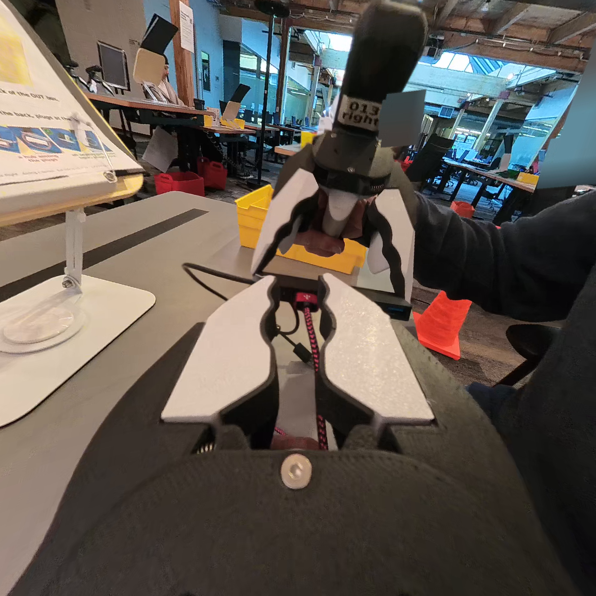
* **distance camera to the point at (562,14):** 4.09m.
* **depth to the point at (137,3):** 4.63m.
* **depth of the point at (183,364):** 0.08m.
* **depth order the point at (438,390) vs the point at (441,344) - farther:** The point at (441,344).
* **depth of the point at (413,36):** 0.15m.
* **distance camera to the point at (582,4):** 2.65m.
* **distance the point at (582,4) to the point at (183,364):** 5.08m.
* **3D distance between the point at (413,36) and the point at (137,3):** 7.57m.
